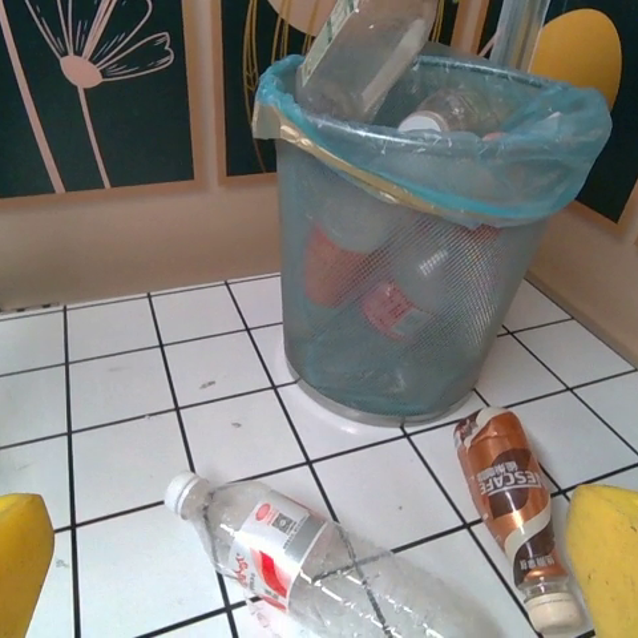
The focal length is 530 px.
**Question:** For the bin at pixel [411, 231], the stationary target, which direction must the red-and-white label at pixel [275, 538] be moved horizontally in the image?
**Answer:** right

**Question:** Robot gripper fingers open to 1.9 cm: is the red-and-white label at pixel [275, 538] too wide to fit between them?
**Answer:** yes

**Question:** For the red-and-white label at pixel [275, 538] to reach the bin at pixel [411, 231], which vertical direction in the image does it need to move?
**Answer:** up

